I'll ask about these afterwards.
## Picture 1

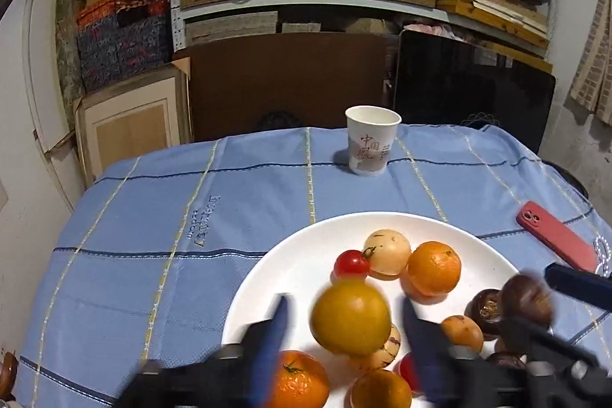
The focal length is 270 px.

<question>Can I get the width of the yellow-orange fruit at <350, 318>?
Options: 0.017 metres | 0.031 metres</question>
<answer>0.031 metres</answer>
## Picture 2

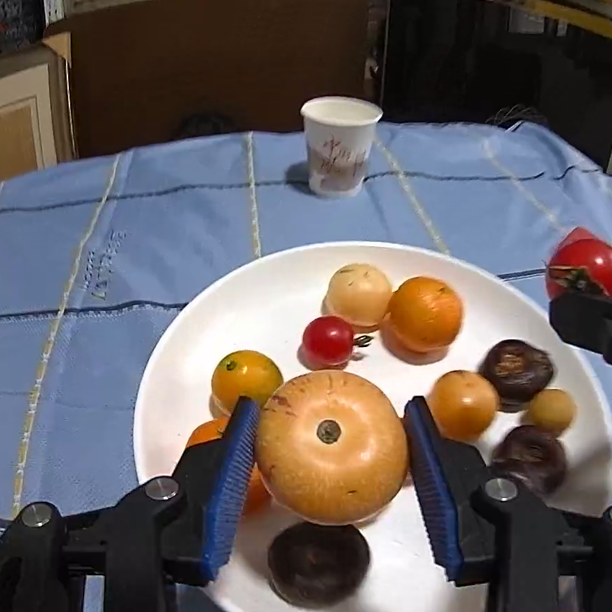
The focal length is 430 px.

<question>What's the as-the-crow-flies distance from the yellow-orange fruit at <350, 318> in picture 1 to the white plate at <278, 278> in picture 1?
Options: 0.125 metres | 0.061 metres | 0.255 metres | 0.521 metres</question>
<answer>0.125 metres</answer>
